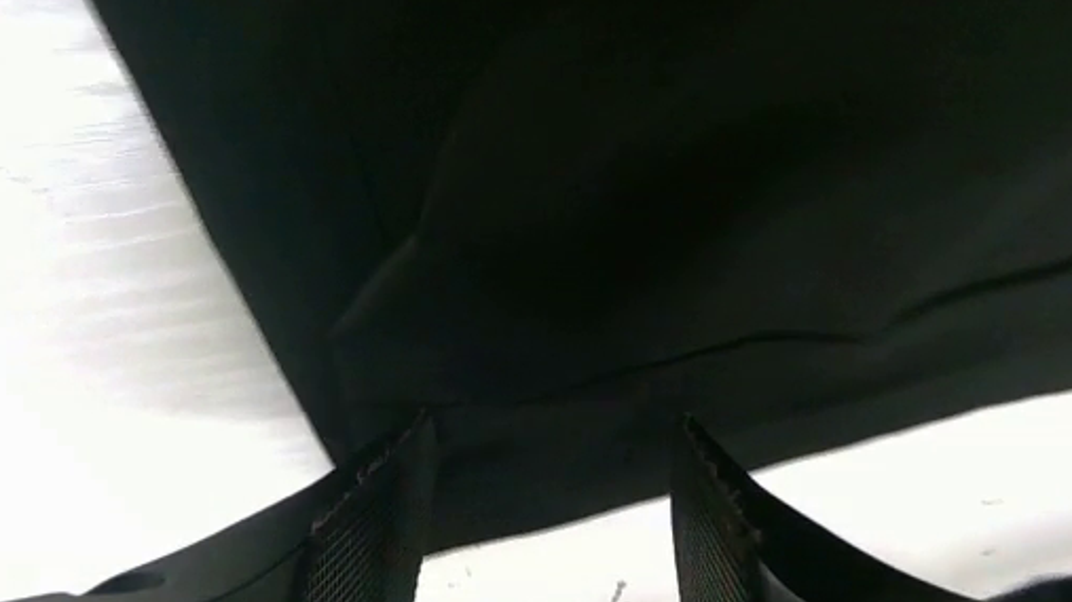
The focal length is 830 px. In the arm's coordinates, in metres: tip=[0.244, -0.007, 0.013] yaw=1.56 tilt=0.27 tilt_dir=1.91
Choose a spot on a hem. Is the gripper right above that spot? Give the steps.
Hem: pixel (540, 486)
Going straight down, the gripper lands at: (537, 393)
Offset right in the picture ≈ -0.001 m
Offset up in the picture ≈ -0.032 m
Picture right, in the arm's axes = (cos(yaw), sin(yaw)) = (cos(1.56), sin(1.56)) = (0.011, 1.000)
Picture up, in the arm's axes = (-sin(yaw), cos(yaw)) = (-1.000, 0.011)
Move = offset right × picture right + offset up × picture up = -0.001 × (0.011, 1.000) + (-0.032) × (-1.000, 0.011) = (0.032, -0.001) m
Goal = tip + move = (0.244, -0.007) + (0.032, -0.001) = (0.276, -0.008) m
Length of the move = √(0.032² + (-0.001)²) = 0.032 m
Lined up (within 0.02 m)? 0.032 ≥ 0.02, so no
